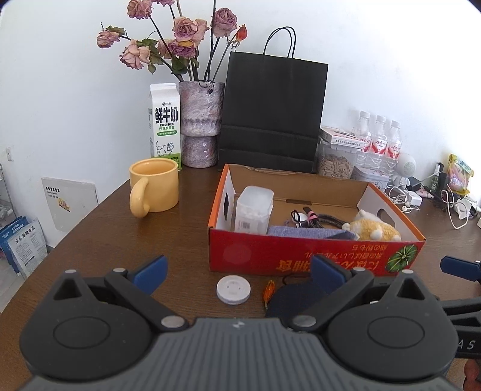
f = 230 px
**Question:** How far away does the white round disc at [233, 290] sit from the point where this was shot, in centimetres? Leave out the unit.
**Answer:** 25.0

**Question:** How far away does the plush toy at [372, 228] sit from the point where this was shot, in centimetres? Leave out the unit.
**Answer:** 28.2

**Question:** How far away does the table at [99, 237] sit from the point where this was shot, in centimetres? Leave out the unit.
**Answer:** 31.7

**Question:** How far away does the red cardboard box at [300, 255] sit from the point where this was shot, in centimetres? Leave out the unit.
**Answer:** 26.3

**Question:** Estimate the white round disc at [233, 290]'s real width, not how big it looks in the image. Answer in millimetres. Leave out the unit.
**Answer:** 41

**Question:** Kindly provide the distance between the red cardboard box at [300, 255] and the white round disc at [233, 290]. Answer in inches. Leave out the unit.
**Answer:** 3.6

